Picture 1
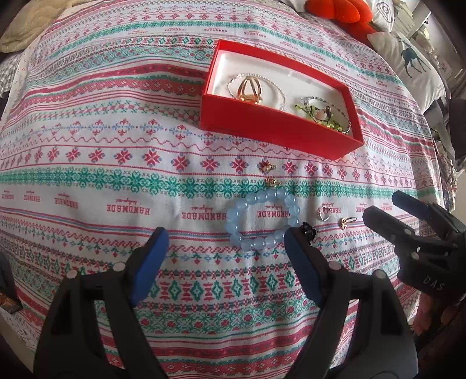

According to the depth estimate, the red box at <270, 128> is 16.6 cm from the camera.
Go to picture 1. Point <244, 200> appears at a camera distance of 16.8 cm.
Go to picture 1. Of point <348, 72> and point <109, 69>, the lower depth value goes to point <109, 69>.
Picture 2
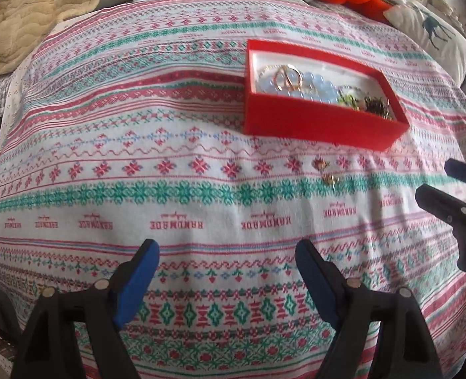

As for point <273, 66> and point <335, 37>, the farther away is point <335, 37>.
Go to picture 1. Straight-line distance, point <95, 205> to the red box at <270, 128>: 18.1 cm.
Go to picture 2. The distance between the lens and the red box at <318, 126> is 17.6 cm.
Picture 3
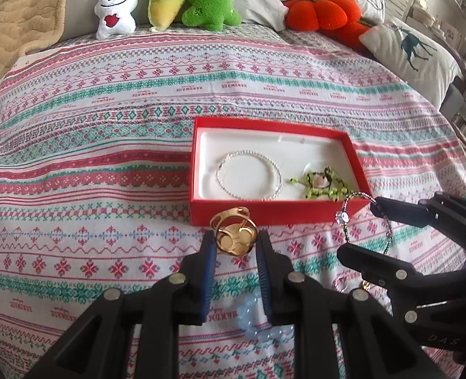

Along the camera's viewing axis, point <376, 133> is 33.9 cm out.
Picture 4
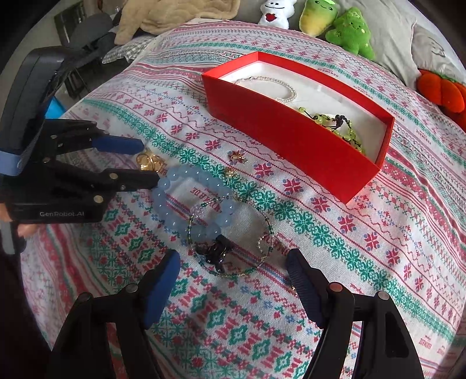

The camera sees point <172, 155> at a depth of 17.0 cm.
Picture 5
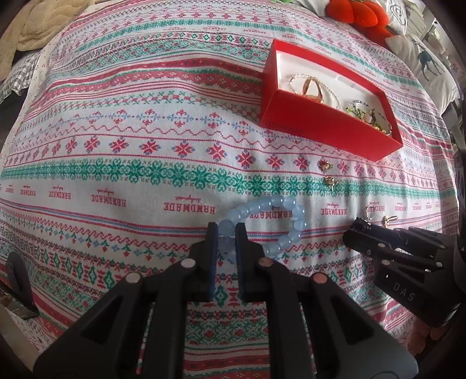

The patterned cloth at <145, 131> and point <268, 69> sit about 13.9 cm from each other.
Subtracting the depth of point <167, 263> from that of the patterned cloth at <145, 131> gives 2.1 cm.
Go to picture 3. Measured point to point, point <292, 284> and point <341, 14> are 85.4 cm apart.
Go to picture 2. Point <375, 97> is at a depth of 18.1 cm.
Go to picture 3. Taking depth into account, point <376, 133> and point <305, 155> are 23.6 cm apart.
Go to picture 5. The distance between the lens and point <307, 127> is 16.2 cm.
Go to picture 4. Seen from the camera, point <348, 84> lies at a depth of 21.0 cm.
